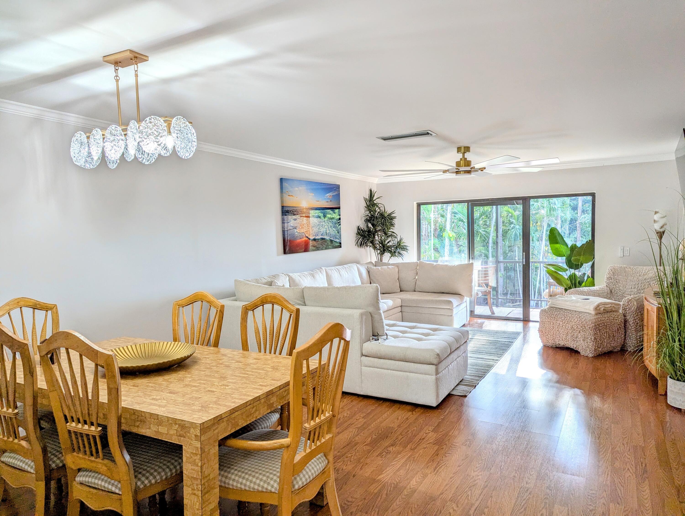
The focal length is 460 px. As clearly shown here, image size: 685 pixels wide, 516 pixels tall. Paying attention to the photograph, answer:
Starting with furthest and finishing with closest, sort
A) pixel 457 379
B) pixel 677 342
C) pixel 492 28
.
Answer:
pixel 457 379 → pixel 677 342 → pixel 492 28

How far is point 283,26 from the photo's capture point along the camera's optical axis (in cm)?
213

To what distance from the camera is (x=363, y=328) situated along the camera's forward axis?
389 centimetres

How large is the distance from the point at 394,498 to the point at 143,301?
2.84 metres

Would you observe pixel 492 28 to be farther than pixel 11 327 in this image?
No

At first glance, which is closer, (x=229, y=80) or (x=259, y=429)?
(x=259, y=429)

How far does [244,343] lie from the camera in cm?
290

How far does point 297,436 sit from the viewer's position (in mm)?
1766

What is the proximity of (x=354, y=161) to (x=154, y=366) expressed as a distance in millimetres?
4459

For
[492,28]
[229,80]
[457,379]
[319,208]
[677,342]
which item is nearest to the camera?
[492,28]

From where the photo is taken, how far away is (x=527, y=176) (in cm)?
718

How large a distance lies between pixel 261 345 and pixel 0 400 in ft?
4.36

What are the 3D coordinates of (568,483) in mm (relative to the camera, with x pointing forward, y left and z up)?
(2562, -1261, -1257)

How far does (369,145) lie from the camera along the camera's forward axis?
200 inches

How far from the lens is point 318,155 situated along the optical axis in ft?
18.7

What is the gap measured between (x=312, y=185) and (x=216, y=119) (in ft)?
9.32

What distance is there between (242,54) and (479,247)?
19.6 feet

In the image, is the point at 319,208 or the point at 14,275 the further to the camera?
the point at 319,208

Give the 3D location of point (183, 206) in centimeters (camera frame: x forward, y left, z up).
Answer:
(461, 160, 52)

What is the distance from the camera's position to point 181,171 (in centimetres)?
459

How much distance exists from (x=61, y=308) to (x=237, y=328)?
1501mm

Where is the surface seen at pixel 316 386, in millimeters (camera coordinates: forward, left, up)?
(1898, 106, -530)

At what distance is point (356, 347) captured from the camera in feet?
12.9
